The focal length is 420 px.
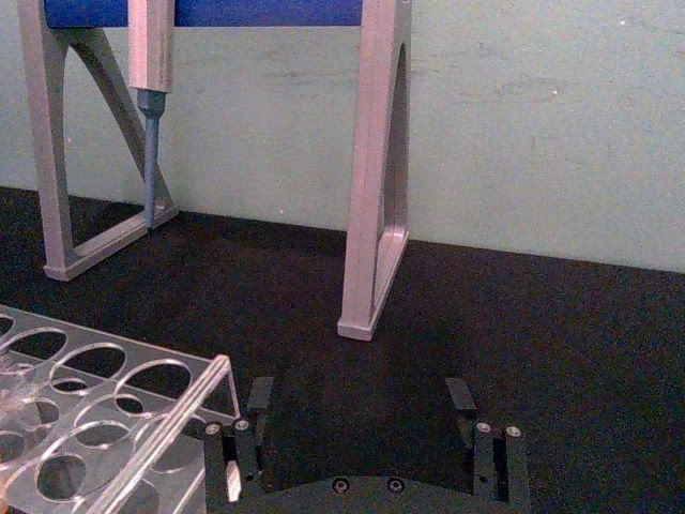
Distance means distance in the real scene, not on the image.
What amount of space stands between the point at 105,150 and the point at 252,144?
20.5cm

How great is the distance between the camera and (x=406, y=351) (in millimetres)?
297

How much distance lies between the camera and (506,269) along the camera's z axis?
0.394m

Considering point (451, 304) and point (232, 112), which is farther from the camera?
point (232, 112)

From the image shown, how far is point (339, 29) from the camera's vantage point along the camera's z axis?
383mm

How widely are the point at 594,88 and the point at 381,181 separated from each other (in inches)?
8.56

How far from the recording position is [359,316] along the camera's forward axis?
30.3 centimetres

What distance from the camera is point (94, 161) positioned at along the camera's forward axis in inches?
20.82

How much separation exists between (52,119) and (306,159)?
0.740 ft

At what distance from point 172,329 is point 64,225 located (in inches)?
5.93

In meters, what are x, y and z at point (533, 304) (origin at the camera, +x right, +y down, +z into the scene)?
(0.159, 0.039, 0.345)

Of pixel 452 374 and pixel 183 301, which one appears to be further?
pixel 183 301

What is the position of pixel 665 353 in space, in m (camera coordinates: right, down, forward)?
(0.229, 0.068, 0.294)

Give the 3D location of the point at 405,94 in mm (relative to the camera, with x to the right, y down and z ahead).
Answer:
(48, -122, 314)

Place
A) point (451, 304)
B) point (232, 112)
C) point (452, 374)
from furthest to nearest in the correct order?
point (232, 112) → point (451, 304) → point (452, 374)

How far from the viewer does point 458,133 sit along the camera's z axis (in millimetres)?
391

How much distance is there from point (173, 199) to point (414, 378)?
38.2 cm

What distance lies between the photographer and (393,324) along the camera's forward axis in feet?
1.060

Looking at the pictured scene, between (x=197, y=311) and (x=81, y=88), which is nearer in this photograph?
(x=197, y=311)

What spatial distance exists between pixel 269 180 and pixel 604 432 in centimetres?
37.7

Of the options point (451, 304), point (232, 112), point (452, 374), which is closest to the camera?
point (452, 374)

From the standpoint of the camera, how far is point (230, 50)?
41.7 centimetres

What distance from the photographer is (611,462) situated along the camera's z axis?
222mm
